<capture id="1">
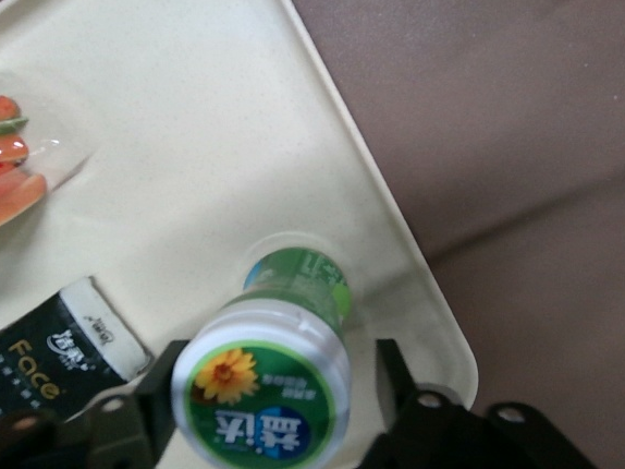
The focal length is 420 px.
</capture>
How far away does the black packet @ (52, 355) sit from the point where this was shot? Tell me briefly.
Depth: 192 mm.
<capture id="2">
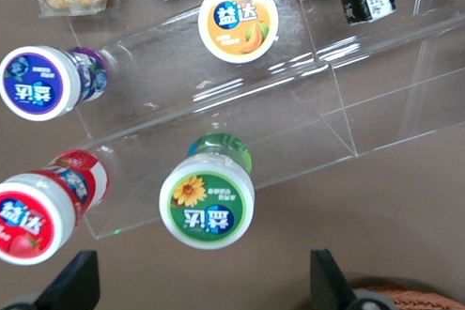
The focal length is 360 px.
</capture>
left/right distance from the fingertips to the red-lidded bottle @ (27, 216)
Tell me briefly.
Estimate: 113 mm left.
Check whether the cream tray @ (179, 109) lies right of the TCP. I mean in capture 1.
No.
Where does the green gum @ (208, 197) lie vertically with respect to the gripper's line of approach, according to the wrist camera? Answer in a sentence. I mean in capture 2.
I'd say 7 mm up.
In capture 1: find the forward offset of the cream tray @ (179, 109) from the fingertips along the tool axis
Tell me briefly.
49 mm along the approach axis.
